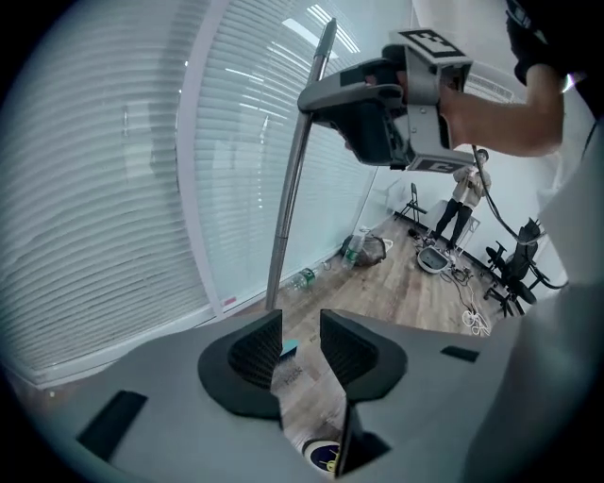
At what distance from the camera does pixel (353, 311) appear? (Unit: meters) Answer in a sentence. Pixel (353, 311) lies at roughly 0.684 meters from the camera.
At what distance from the camera does pixel (186, 189) appear? (Unit: meters) Answer in a sentence. Pixel (186, 189) lies at roughly 0.234 meters from the camera.
At what distance from the camera does pixel (281, 158) appear? (Unit: meters) Answer in a sentence. Pixel (281, 158) lies at roughly 0.381 meters from the camera.
At what distance from the camera does pixel (268, 218) appear? (Unit: meters) Answer in a sentence. Pixel (268, 218) lies at roughly 0.467 meters from the camera.
At what distance from the camera does pixel (236, 126) appear? (Unit: meters) Answer in a sentence. Pixel (236, 126) lies at roughly 0.249 meters from the camera.
At what distance from the camera does pixel (290, 300) appear? (Unit: meters) Answer in a sentence. Pixel (290, 300) lies at roughly 0.673 meters from the camera.
